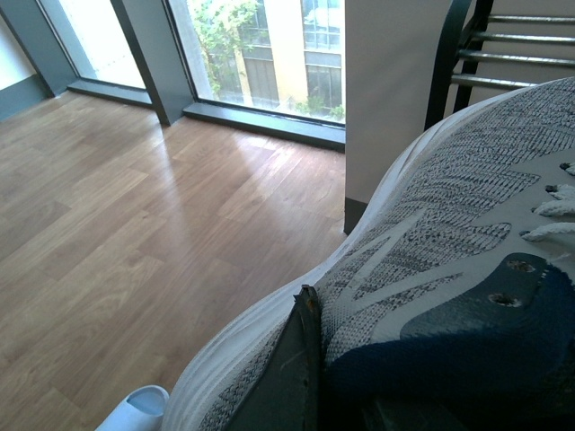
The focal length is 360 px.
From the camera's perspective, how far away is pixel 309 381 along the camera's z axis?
0.210 ft

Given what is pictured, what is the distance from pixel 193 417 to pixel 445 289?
0.09m

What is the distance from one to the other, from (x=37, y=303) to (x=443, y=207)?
1198mm

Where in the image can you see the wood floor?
[107,224]

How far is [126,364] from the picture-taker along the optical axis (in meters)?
0.84

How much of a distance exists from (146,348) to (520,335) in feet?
3.04

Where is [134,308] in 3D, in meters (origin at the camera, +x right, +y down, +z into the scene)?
(-0.407, 0.235, 0.952)

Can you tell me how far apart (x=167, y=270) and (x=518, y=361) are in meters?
1.06

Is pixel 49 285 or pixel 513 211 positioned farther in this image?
pixel 49 285

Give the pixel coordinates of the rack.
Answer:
(449,64)

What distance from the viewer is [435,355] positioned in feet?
0.20

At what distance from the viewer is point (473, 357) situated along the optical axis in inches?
2.43

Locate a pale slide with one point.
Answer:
[135,409]

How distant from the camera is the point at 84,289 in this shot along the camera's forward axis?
1.02 m

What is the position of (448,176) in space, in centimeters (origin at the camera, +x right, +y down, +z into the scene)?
(5.3, -1.5, 11.8)

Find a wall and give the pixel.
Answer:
(386, 90)

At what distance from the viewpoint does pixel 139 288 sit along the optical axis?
39.43 inches

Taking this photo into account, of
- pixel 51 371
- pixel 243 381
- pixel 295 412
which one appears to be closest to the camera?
pixel 295 412

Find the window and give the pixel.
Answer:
(260, 54)

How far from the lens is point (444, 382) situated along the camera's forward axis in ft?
0.21

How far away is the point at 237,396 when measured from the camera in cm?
9.0

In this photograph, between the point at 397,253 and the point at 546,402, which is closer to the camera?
the point at 546,402
